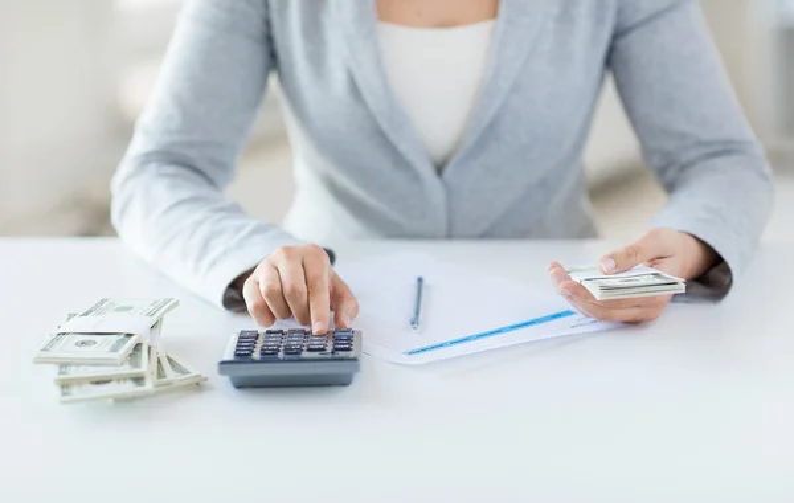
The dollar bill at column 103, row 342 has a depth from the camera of 122.3 cm.
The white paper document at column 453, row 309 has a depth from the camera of 140.9 cm.
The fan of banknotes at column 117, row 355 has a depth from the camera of 119.6 cm.
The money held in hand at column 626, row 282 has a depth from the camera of 133.5 cm.
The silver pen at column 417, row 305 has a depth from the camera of 140.6 cm.
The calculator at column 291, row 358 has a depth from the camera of 120.8 cm.
